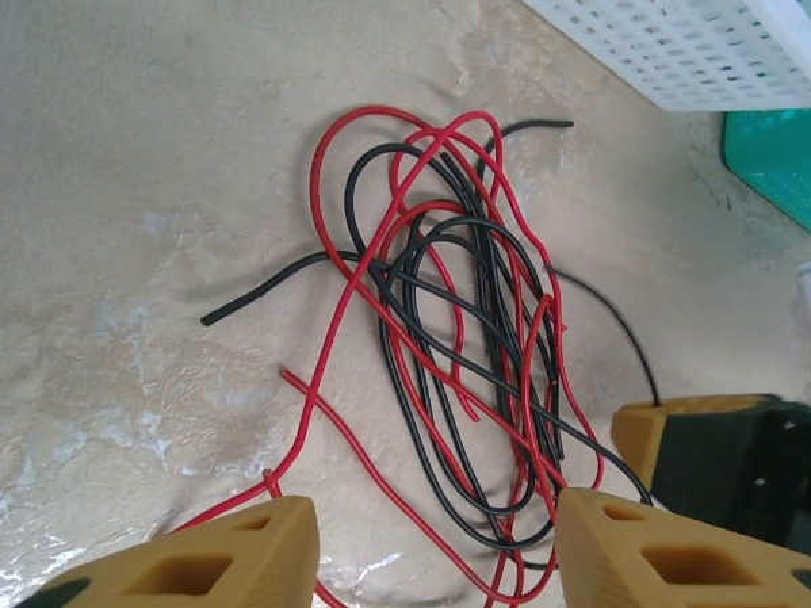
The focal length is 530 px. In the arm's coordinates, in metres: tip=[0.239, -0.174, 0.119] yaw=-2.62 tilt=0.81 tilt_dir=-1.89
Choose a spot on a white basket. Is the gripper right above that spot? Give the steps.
White basket: pixel (696, 54)
Spot straight below the gripper: (240, 435)
Gap right in the image ≈ 0.183 m
Gap up in the image ≈ 0.165 m
Image right, in the arm's axes = (cos(yaw), sin(yaw)) = (cos(-2.62), sin(-2.62)) = (-0.867, -0.498)
Image up, in the arm's axes = (-sin(yaw), cos(yaw)) = (0.498, -0.867)
Move = gap right × image right + gap up × image up = 0.183 × (-0.867, -0.498) + 0.165 × (0.498, -0.867) = (-0.076, -0.234) m
New position = tip + move = (0.239, -0.174) + (-0.076, -0.234) = (0.163, -0.408) m
Distance to move = √((-0.076)² + (-0.234)²) = 0.246 m
Lined up (within 0.02 m)? 0.246 ≥ 0.02, so no
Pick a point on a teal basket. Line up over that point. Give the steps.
Teal basket: pixel (802, 159)
Spot straight below the gripper: (240, 435)
Gap right in the image ≈ 0.320 m
Gap up in the image ≈ 0.147 m
Image right, in the arm's axes = (cos(yaw), sin(yaw)) = (cos(-2.62), sin(-2.62)) = (-0.867, -0.498)
Image up, in the arm's axes = (-sin(yaw), cos(yaw)) = (0.498, -0.867)
Move = gap right × image right + gap up × image up = 0.320 × (-0.867, -0.498) + 0.147 × (0.498, -0.867) = (-0.204, -0.287) m
New position = tip + move = (0.239, -0.174) + (-0.204, -0.287) = (0.035, -0.461) m
Distance to move = √((-0.204)² + (-0.287)²) = 0.352 m
Lined up to begin with (within 0.02 m)? 0.352 ≥ 0.02, so no
